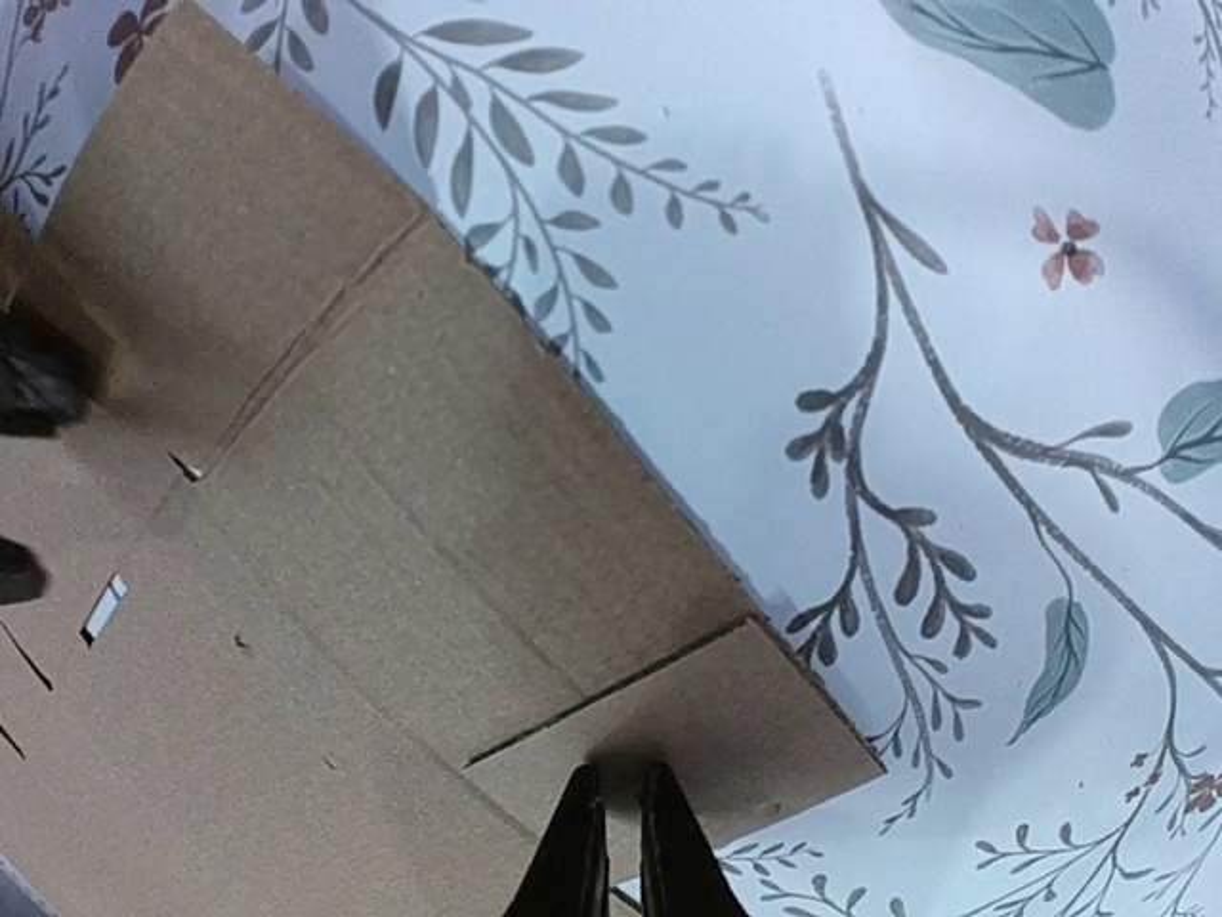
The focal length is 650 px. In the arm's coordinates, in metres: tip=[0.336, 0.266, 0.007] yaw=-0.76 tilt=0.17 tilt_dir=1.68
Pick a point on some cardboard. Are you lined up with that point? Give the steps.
Cardboard: at (405, 568)
Where the gripper would land: (623, 780)
Error right in the image ~ -0.031 m
Error up in the image ~ 0.037 m
Image right, in the arm's axes = (cos(yaw), sin(yaw)) = (cos(-0.76), sin(-0.76)) = (0.725, -0.689)
Image up, in the arm's axes = (-sin(yaw), cos(yaw)) = (0.689, 0.725)
Move = error right * image right + error up * image up = -0.031 * (0.725, -0.689) + 0.037 * (0.689, 0.725) = (0.003, 0.048) m
Goal = tip + move = (0.336, 0.266) + (0.003, 0.048) = (0.339, 0.314) m
Distance to move = sqrt(0.003**2 + 0.048**2) = 0.048 m
Lined up (within 0.02 m)? 0.048 >= 0.02, so no
